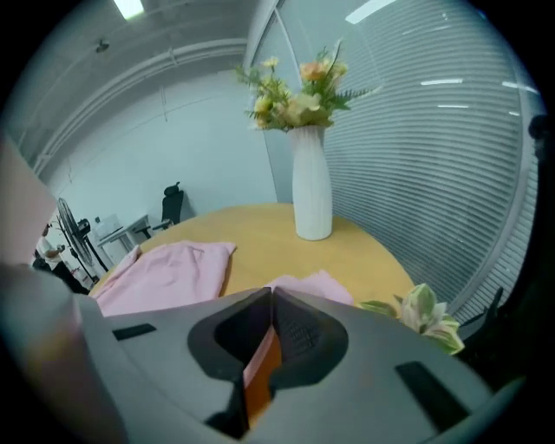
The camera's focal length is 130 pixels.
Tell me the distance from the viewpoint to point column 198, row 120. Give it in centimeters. About 143.7 centimeters.
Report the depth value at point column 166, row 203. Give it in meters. The depth is 1.561 meters.
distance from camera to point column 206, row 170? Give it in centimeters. Somewhere near 173.2 centimeters.
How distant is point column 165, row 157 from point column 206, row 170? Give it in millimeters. roughly 699 millimeters
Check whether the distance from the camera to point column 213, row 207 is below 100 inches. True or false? true
